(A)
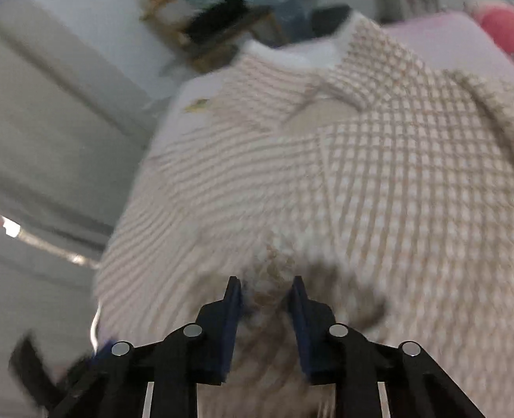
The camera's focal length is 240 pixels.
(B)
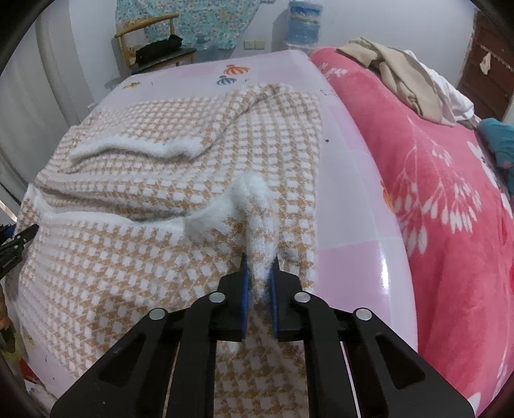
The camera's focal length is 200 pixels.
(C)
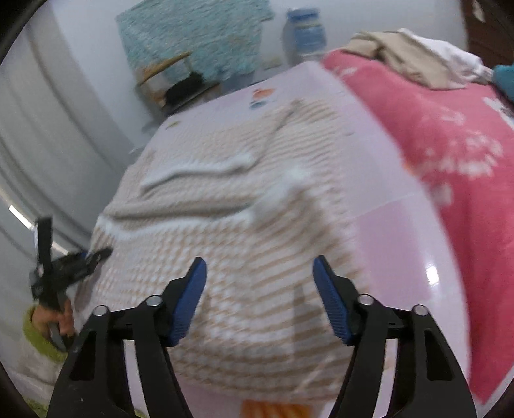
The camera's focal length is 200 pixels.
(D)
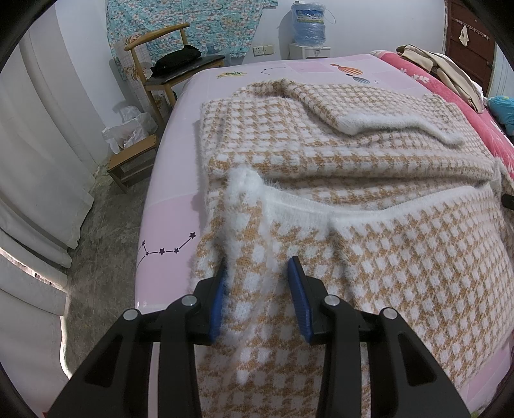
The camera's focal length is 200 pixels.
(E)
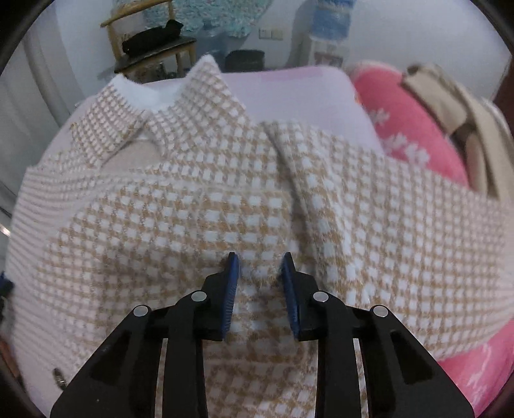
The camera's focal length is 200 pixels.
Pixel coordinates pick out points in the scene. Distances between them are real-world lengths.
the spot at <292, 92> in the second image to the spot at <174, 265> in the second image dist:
22 cm.
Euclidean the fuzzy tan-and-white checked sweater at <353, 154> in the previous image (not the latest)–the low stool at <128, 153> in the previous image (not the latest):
101 cm.
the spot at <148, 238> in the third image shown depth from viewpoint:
22 cm.
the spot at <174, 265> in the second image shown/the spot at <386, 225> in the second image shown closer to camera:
The spot at <174, 265> in the second image shown.
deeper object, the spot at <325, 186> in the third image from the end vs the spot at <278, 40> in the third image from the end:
The spot at <278, 40> in the third image from the end.
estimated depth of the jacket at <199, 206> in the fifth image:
12 cm.
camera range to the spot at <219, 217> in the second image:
12 cm.
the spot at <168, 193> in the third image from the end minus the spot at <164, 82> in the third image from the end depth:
-111 cm.
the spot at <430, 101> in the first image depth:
14 cm.
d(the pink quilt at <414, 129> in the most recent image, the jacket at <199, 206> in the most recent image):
22 cm.
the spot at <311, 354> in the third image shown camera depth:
11 cm.
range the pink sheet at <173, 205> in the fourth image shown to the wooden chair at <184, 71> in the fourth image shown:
94 cm.
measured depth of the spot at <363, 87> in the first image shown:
17 cm.
